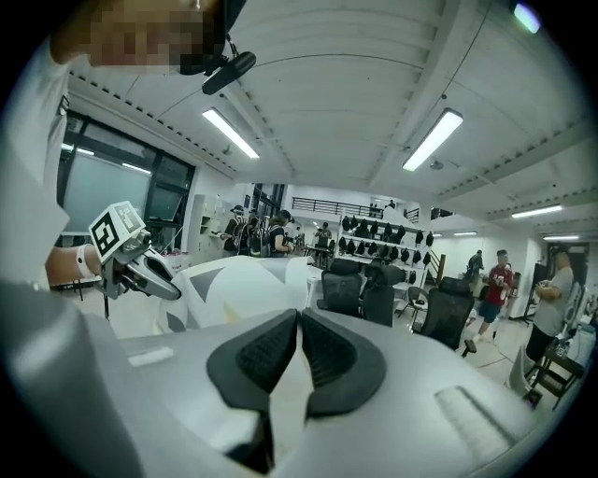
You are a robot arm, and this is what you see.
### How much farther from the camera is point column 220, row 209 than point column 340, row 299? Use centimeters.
161 centimeters

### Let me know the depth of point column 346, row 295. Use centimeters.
156 centimeters

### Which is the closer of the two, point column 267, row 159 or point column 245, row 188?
point column 267, row 159

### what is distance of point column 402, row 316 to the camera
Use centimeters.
228 centimeters

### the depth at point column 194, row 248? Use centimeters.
272 centimeters

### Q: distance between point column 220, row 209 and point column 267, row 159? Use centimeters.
165 centimeters

